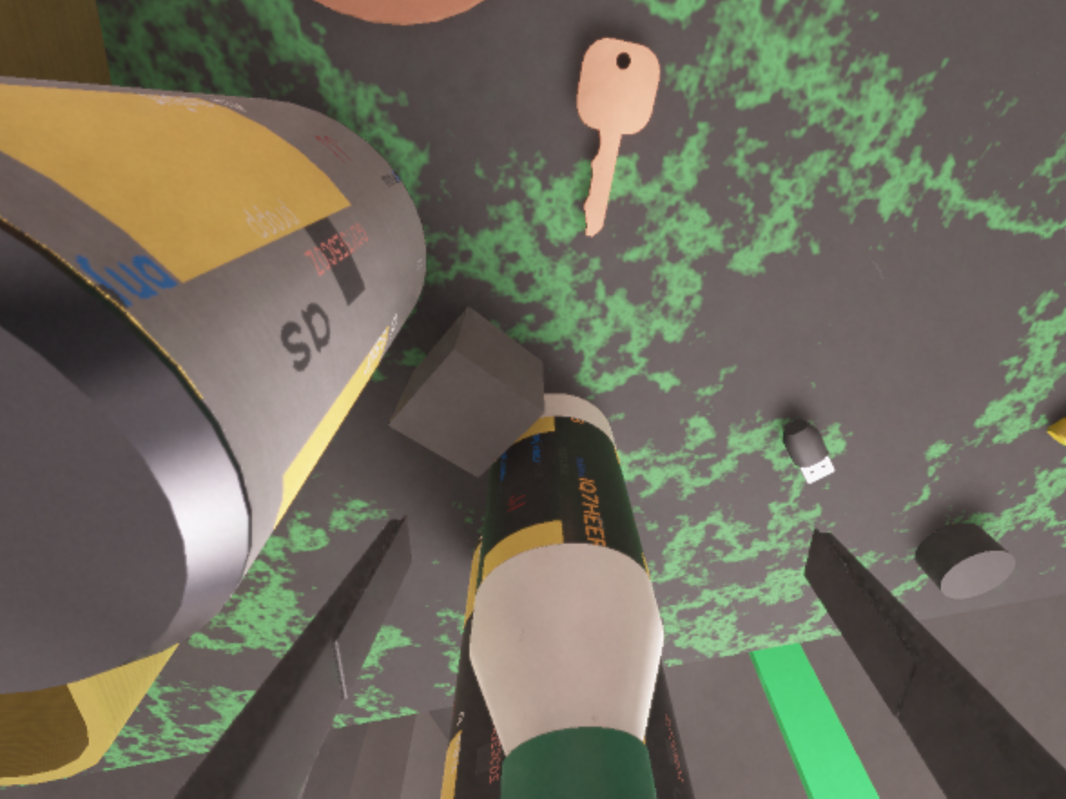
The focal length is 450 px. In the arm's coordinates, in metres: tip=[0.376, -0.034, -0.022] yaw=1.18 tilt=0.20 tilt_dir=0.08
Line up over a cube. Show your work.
Cube: pixel (472, 394)
Going straight down, the gripper lands at: (578, 380)
Gap right in the image: about -0.036 m
Gap up in the image: about 0.016 m, ignoring height (the point only appears below the landing spot because of the viewpoint)
Image right, in the arm's axes = (cos(yaw), sin(yaw)) = (cos(1.18), sin(1.18)) = (0.381, 0.925)
Image up, in the arm's axes = (-sin(yaw), cos(yaw)) = (-0.925, 0.381)
Move = gap right * image right + gap up * image up = -0.036 * (0.381, 0.925) + 0.016 * (-0.925, 0.381) = (-0.029, -0.027) m
Goal = tip + move = (0.376, -0.034) + (-0.029, -0.027) = (0.347, -0.061) m
Distance to move = sqrt((-0.029)^2 + (-0.027)^2) = 0.040 m
Lined up to begin with (within 0.02 m)? 0.040 >= 0.02, so no
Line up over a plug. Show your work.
Plug: pixel (807, 450)
Going straight down, the gripper lands at: (578, 380)
Gap right in the image: about 0.093 m
Gap up in the image: about -0.028 m
Image right, in the arm's axes = (cos(yaw), sin(yaw)) = (cos(1.18), sin(1.18)) = (0.381, 0.925)
Image up, in the arm's axes = (-sin(yaw), cos(yaw)) = (-0.925, 0.381)
Move = gap right * image right + gap up * image up = 0.093 * (0.381, 0.925) + (-0.028) * (-0.925, 0.381) = (0.061, 0.075) m
Goal = tip + move = (0.376, -0.034) + (0.061, 0.075) = (0.437, 0.041) m
Distance to move = sqrt(0.061^2 + 0.075^2) = 0.097 m
Lined up to begin with (within 0.02 m)? 0.097 >= 0.02, so no
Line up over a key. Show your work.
Key: pixel (613, 111)
Going straight down, the gripper lands at: (578, 380)
Gap right in the image: about 0.007 m
Gap up in the image: about 0.089 m
Image right, in the arm's axes = (cos(yaw), sin(yaw)) = (cos(1.18), sin(1.18)) = (0.381, 0.925)
Image up, in the arm's axes = (-sin(yaw), cos(yaw)) = (-0.925, 0.381)
Move = gap right * image right + gap up * image up = 0.007 * (0.381, 0.925) + 0.089 * (-0.925, 0.381) = (-0.080, 0.040) m
Goal = tip + move = (0.376, -0.034) + (-0.080, 0.040) = (0.296, 0.006) m
Distance to move = sqrt((-0.080)^2 + 0.040^2) = 0.089 m
Lined up to begin with (within 0.02 m)? 0.089 >= 0.02, so no
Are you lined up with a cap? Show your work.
Cap: pixel (963, 560)
Going straight down, the gripper lands at: (578, 380)
Gap right in the image: about 0.184 m
Gap up in the image: about -0.093 m
Image right, in the arm's axes = (cos(yaw), sin(yaw)) = (cos(1.18), sin(1.18)) = (0.381, 0.925)
Image up, in the arm's axes = (-sin(yaw), cos(yaw)) = (-0.925, 0.381)
Move = gap right * image right + gap up * image up = 0.184 * (0.381, 0.925) + (-0.093) * (-0.925, 0.381) = (0.156, 0.135) m
Goal = tip + move = (0.376, -0.034) + (0.156, 0.135) = (0.532, 0.101) m
Distance to move = sqrt(0.156^2 + 0.135^2) = 0.206 m
Lined up (within 0.02 m)? 0.206 >= 0.02, so no
